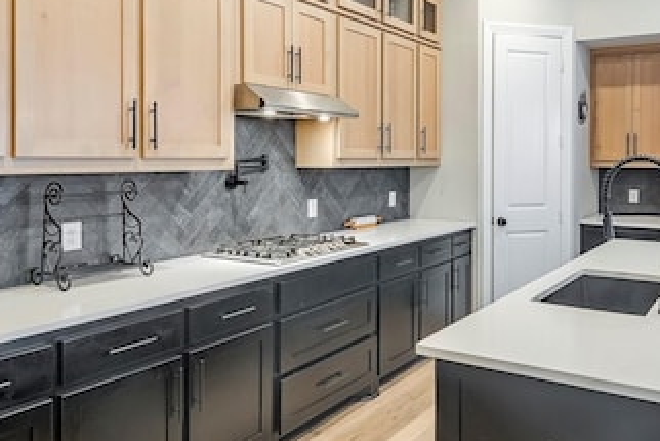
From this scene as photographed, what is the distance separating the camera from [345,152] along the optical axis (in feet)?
11.9

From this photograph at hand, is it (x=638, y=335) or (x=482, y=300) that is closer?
(x=638, y=335)

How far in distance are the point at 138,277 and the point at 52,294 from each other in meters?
0.32

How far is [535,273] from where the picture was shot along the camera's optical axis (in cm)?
447

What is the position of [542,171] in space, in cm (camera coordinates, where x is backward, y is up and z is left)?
(-439, 38, -168)

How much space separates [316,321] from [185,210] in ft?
2.80

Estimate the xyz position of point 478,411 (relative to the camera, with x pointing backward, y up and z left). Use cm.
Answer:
(-154, -49, -40)

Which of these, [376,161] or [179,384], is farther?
[376,161]

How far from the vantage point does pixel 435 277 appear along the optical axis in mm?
3969

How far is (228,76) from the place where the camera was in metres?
2.86

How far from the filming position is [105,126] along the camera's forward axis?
2.42 m

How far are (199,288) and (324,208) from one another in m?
1.65

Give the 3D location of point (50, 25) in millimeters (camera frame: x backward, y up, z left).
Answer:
(-2234, 696, 956)

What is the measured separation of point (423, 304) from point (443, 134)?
1.41 m

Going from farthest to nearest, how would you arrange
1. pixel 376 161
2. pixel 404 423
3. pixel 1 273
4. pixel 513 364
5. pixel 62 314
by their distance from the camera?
pixel 376 161 → pixel 404 423 → pixel 1 273 → pixel 62 314 → pixel 513 364

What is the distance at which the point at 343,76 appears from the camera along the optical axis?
3.56 m

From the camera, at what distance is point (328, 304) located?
3.09m

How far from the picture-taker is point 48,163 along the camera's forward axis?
228 centimetres

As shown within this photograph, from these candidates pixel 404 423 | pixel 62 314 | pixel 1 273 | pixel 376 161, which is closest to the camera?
pixel 62 314

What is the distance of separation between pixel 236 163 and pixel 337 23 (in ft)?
3.37

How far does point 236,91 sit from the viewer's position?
115 inches

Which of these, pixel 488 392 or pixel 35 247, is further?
pixel 35 247

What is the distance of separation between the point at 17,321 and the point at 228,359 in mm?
817
